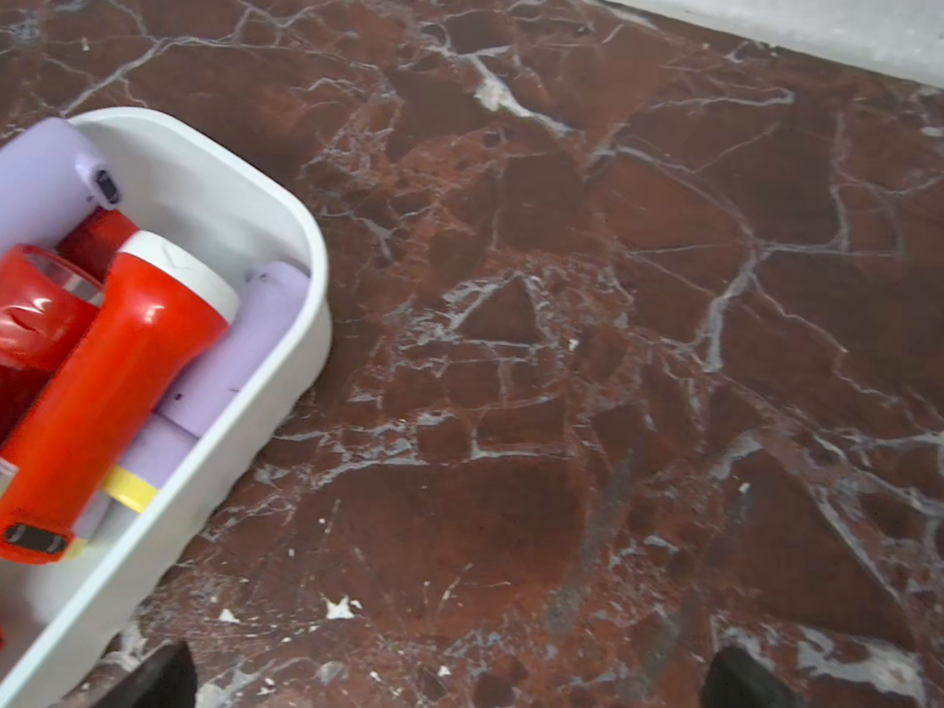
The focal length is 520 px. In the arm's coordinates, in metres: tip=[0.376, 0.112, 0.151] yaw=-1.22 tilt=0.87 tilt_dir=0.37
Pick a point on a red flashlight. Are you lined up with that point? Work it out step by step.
Red flashlight: at (168, 311)
Going straight down, the gripper lands at: (450, 635)
Gap right in the picture: about -0.109 m
Gap up in the picture: about 0.107 m
Picture right, in the arm's axes = (cos(yaw), sin(yaw)) = (cos(-1.22), sin(-1.22)) = (0.344, -0.939)
Picture up, in the arm's axes = (-sin(yaw), cos(yaw)) = (0.939, 0.344)
Move = gap right * picture right + gap up * picture up = -0.109 * (0.344, -0.939) + 0.107 * (0.939, 0.344) = (0.063, 0.139) m
Goal = tip + move = (0.376, 0.112) + (0.063, 0.139) = (0.439, 0.251) m
Distance to move = sqrt(0.063^2 + 0.139^2) = 0.153 m
Lined up (within 0.02 m)? 0.153 >= 0.02, so no
